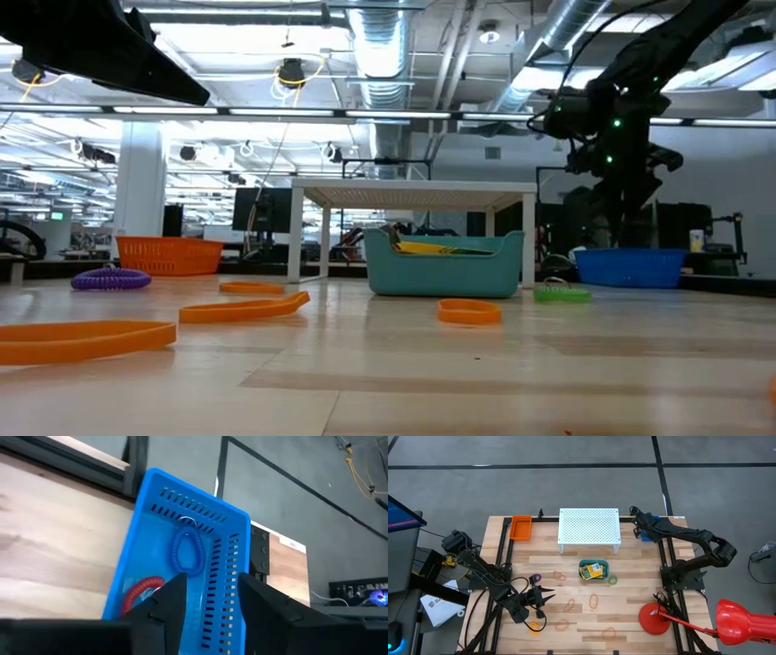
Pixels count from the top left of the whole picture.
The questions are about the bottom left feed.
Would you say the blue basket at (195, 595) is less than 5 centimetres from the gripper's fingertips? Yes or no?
no
